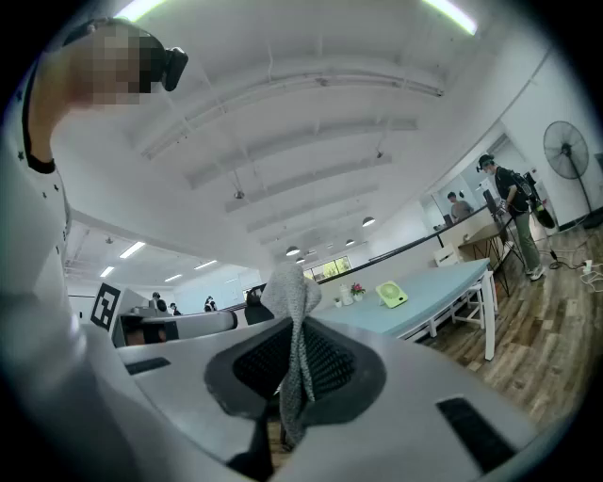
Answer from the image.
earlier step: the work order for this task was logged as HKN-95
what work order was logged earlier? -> HKN-95
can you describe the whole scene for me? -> a gripper is holding a grey cloth in a big bright room with white walls and a wood-look floor. there's a long table with a light blue top nearby, with a light green item and a few small things on it. some people are around in the background, and a black fan stands on the right.
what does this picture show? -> it's a wide fisheye view of a gripper holding a grey cloth in a large white room with a table and a few people.
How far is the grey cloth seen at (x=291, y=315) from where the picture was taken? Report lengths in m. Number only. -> 0.10
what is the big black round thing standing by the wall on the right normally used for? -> it's a fan, used to blow air and cool people down.
